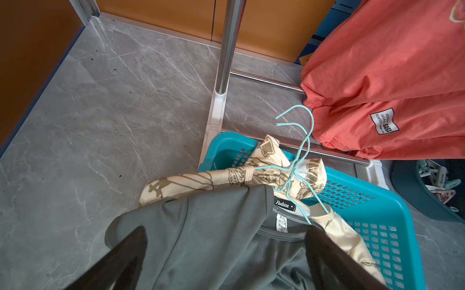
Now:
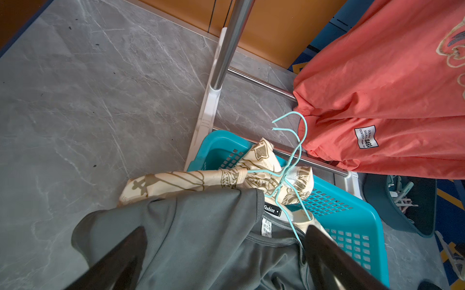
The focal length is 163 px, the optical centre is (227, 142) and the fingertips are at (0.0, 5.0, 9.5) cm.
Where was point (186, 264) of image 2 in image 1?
[202, 257]
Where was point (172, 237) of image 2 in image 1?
[187, 233]
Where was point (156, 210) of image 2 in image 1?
[170, 209]
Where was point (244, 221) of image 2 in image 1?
[255, 216]
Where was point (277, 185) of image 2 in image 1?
[287, 179]
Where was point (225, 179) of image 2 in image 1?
[232, 177]
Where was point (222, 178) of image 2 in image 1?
[229, 177]
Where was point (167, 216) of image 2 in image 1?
[180, 214]
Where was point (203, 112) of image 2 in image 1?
[211, 117]
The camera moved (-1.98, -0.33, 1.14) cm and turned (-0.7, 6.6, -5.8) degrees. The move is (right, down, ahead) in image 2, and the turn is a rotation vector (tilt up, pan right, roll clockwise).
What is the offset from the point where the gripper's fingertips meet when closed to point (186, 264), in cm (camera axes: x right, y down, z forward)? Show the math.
Match in image 1: (202, 257)
Lens distortion: small
Corrected for the turn = (202, 257) rotated by (0.7, -6.6, 5.8) degrees = (171, 253)
Shift in x = 171 − 186 = -15 px
Pixels from centre = 171 − 227 = -56 px
Depth = (focal length × move right − pixels from centre × move ahead) / shift = (163 × (-1.98) − (-56) × 1.14) / (-15) = (-322.74 − (-63.84)) / (-15) = -258.9 / (-15) = 17.3 cm
Right of the camera ≈ -4.4 cm
Down from the camera ≈ 12.1 cm
From the fingertips = (right, down, depth) − fingertips = (-4.4, 12.1, 17.3) − (0.0, 5.0, 9.5) = (-4.4, 7.1, 7.8) cm
Between the fingers? no
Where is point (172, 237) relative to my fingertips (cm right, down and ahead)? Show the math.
Match in image 1: (187, 233)
Lens distortion: small
Corrected for the turn = (187, 233) rotated by (0.7, -6.6, 5.8) degrees = (157, 228)
Shift in x = 157 − 172 = -15 px
Pixels from centre = 157 − 227 = -70 px
Depth = (focal length × move right − pixels from centre × move ahead) / shift = (163 × (-1.98) − (-70) × 1.14) / (-15) = (-322.74 − (-79.8)) / (-15) = -242.94 / (-15) = 16.2 cm
Right of the camera ≈ -5.5 cm
Down from the camera ≈ 8.9 cm
From the fingertips = (right, down, depth) − fingertips = (-5.5, 8.9, 16.2) − (0.0, 5.0, 9.5) = (-5.5, 3.9, 6.7) cm
Between the fingers? no
